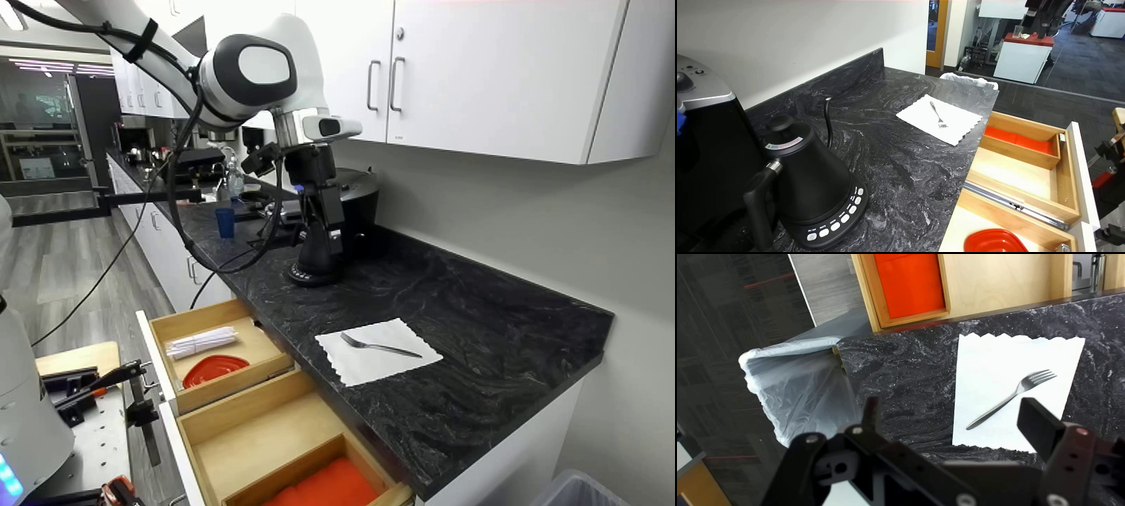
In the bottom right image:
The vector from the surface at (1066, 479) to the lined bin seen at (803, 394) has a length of 40.0 inches.
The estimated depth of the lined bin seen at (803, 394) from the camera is 39.2 inches.
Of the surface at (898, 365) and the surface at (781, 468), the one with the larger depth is the surface at (898, 365).
